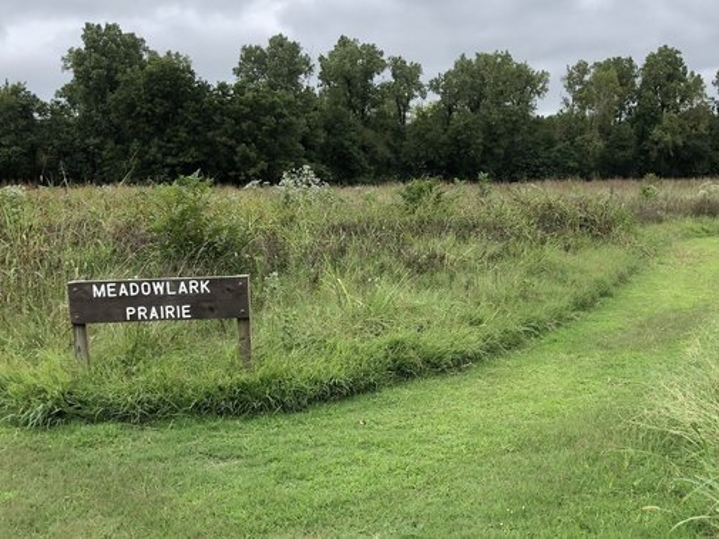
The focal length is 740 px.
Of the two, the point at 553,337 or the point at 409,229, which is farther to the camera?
the point at 409,229

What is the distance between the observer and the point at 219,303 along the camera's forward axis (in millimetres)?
4857

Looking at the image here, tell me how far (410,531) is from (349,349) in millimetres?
2273

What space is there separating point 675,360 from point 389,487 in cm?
294

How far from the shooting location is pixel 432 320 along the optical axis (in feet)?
19.8

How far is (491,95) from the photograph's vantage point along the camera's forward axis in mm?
54526

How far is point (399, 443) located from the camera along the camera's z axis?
13.4 feet

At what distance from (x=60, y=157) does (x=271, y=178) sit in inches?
464

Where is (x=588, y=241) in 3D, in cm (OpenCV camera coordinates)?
(336, -42, 1062)

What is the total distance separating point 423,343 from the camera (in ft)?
18.0

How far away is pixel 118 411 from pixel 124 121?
39.7m

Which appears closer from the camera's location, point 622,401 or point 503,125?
point 622,401

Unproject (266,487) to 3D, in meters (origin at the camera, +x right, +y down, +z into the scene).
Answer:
(-0.44, 1.04, 3.56)

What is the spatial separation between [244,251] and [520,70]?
50767mm

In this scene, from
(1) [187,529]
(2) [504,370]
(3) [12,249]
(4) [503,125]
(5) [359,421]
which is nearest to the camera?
(1) [187,529]

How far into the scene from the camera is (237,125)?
40.9 m

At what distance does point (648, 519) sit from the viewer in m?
2.96

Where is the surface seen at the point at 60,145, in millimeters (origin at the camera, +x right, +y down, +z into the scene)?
(-16597, -6903, 42190)

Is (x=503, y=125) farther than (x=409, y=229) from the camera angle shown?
Yes

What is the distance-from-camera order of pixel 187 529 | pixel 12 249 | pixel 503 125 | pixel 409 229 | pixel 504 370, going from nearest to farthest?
pixel 187 529 < pixel 504 370 < pixel 12 249 < pixel 409 229 < pixel 503 125

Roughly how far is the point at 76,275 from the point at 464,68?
51351mm

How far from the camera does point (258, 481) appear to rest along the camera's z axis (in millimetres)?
3627

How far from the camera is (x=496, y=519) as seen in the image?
3.10m
